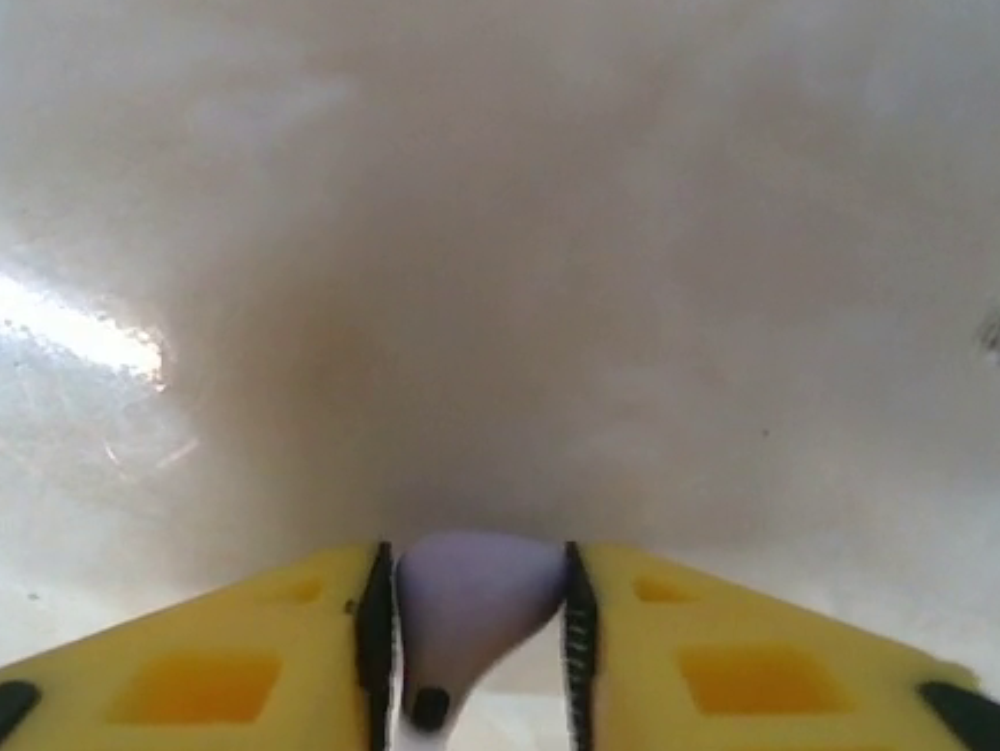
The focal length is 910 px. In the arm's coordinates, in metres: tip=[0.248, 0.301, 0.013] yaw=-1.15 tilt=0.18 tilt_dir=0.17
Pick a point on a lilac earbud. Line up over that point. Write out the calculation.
Lilac earbud: pixel (466, 600)
Where the gripper would land: (481, 587)
Gap right in the image ≈ -0.002 m
Gap up in the image ≈ 0.001 m
Image right, in the arm's axes = (cos(yaw), sin(yaw)) = (cos(-1.15), sin(-1.15)) = (0.408, -0.913)
Image up, in the arm's axes = (-sin(yaw), cos(yaw)) = (0.913, 0.408)
Move = gap right × image right + gap up × image up = -0.002 × (0.408, -0.913) + 0.001 × (0.913, 0.408) = (0.000, 0.002) m
Goal = tip + move = (0.248, 0.301) + (0.000, 0.002) = (0.248, 0.303) m
Distance to move = √(0.000² + 0.002²) = 0.002 m
Lined up before moving (within 0.02 m)? 0.002 < 0.02, so yes
